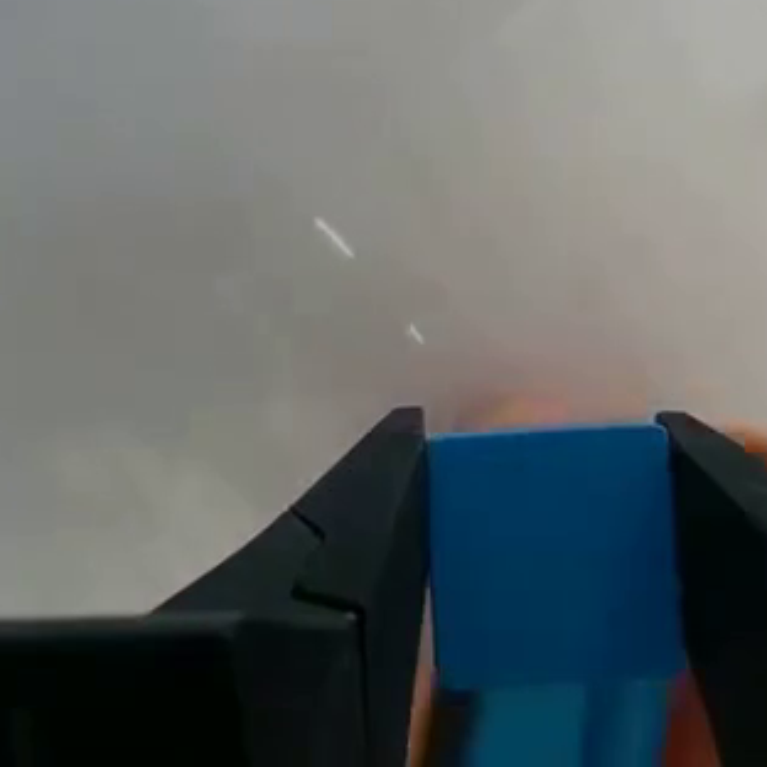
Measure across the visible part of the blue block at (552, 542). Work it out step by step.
Physical span ≈ 2.8 cm
Edges: (545, 431), (561, 681)
Span in the image = √((561 - 545)² + (681 - 431)²) = 251 px
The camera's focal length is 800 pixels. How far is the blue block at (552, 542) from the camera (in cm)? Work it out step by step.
Depth = focal length · physical span / span in the image = 800 · 2.8 / 251 = 8.9 cm
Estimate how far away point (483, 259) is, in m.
0.224
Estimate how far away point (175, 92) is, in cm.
19.2
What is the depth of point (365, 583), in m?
0.063
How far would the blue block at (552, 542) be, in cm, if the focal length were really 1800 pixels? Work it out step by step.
Depth = focal length · physical span / span in the image = 1800 · 2.8 / 251 = 20.1 cm
